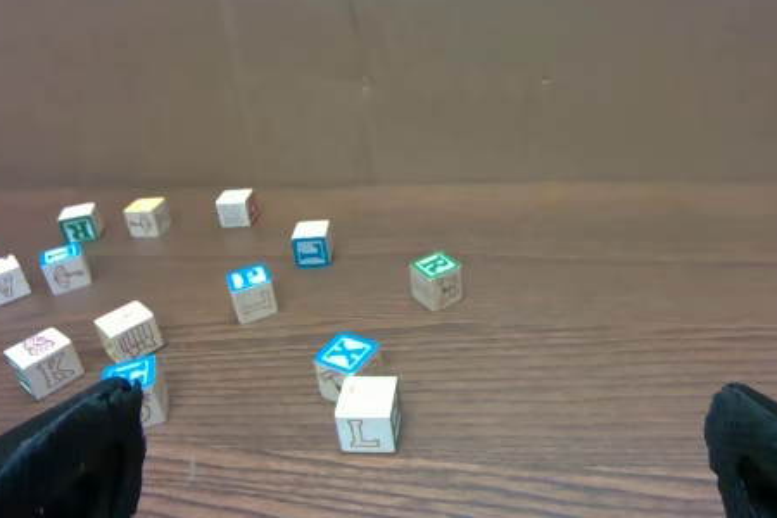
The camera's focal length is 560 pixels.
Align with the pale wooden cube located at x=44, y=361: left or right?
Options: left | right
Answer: left
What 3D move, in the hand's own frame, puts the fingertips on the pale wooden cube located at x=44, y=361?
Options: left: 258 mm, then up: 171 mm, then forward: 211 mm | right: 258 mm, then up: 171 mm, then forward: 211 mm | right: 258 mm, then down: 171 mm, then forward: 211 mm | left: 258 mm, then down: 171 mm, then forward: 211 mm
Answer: left: 258 mm, then down: 171 mm, then forward: 211 mm
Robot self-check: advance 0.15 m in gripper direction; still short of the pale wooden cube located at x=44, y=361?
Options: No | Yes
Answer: Yes
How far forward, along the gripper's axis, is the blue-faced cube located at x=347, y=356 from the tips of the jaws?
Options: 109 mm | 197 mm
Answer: 197 mm
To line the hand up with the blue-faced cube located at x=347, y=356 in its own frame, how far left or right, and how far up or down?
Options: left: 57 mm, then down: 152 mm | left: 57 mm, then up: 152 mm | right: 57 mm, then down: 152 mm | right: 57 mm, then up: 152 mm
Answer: left: 57 mm, then down: 152 mm
